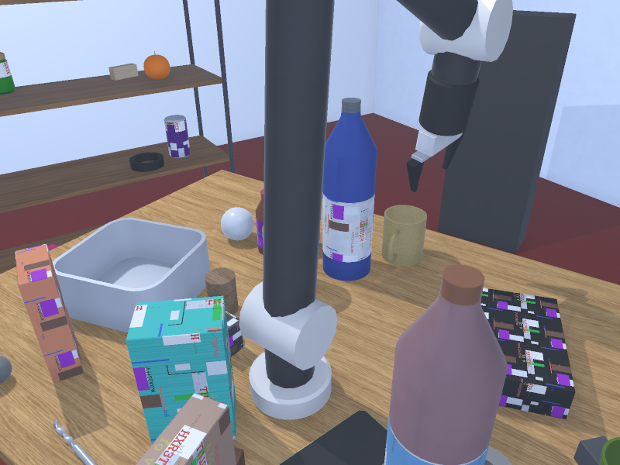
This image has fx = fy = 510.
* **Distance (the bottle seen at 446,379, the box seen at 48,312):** 51.7 centimetres.
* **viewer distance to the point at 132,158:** 153.5 centimetres.
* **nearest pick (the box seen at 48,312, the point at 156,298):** The box seen at 48,312.
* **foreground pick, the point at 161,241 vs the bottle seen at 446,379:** The bottle seen at 446,379.
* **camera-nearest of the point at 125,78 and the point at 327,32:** The point at 327,32.
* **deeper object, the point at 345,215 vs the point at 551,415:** The point at 345,215.
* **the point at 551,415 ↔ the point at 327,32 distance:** 53.4 centimetres.
